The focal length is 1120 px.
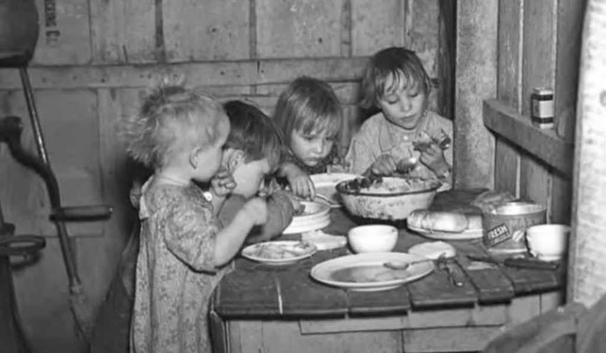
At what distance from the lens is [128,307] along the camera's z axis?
3.29 m

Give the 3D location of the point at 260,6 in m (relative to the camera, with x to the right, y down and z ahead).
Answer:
(-0.19, -0.76, 4.98)

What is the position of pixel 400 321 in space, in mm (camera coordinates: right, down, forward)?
(217, 323, 2490)

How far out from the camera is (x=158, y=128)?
9.72 feet

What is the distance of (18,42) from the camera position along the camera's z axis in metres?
4.77

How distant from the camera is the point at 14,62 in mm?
4844

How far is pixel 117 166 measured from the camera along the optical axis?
516 cm

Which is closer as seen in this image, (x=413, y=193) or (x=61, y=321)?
(x=413, y=193)

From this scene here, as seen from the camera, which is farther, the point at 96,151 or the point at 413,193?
the point at 96,151

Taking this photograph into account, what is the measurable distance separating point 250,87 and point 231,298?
8.67 ft

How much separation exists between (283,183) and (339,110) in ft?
1.33

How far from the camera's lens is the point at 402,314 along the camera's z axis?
248cm

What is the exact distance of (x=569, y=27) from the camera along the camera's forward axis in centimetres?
278

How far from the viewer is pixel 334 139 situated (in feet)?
13.7

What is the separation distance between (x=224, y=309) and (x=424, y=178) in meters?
1.15

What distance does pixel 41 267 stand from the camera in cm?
525

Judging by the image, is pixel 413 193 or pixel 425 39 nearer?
pixel 413 193

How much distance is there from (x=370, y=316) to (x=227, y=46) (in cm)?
272

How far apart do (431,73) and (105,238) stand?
1.69 m

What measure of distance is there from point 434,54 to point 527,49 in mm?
1733

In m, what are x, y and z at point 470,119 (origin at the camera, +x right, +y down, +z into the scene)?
(0.58, -0.20, 3.87)
